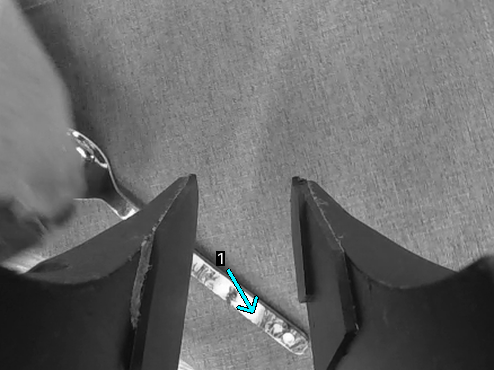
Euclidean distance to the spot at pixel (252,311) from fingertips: 5.1 inches.
